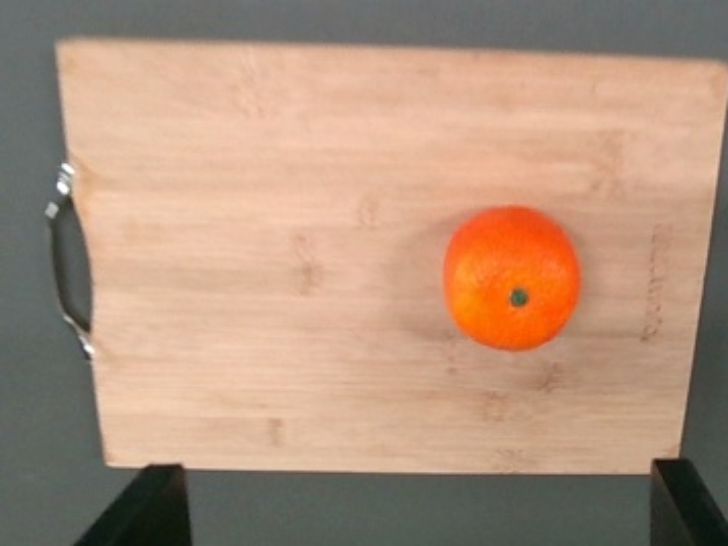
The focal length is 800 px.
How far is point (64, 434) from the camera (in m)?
0.453
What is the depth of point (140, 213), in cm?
40.8
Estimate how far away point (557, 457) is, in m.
0.462
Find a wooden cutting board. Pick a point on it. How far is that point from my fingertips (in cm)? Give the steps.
Where the fingertips would meet: pixel (422, 512), depth: about 16.4 cm
Wooden cutting board: pixel (273, 193), depth: about 40.8 cm
Forward = object depth - fingertip depth = 40.8 - 16.4 = 24.4 cm
Right of the fingertips: about -9.2 cm
Down from the fingertips: about -7.2 cm
Distance = sqrt(forward^2 + right^2 + down^2) = sqrt(24.4^2 + (-9.2)^2 + (-7.2)^2) = 27.1 cm
